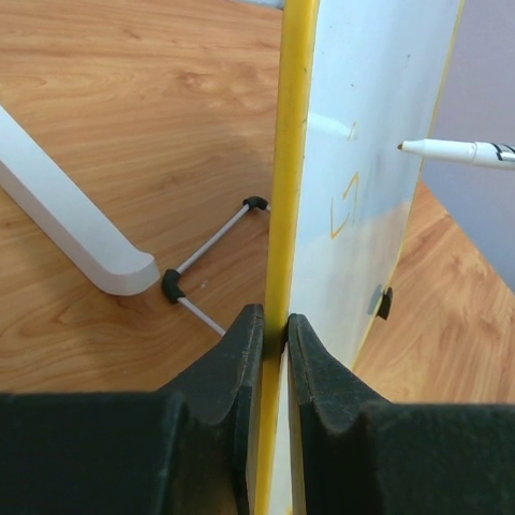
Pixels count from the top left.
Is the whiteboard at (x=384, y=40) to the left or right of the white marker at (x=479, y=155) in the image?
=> left
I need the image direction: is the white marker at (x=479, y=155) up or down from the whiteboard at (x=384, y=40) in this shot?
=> down
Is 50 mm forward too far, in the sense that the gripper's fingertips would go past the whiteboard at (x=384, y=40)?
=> no
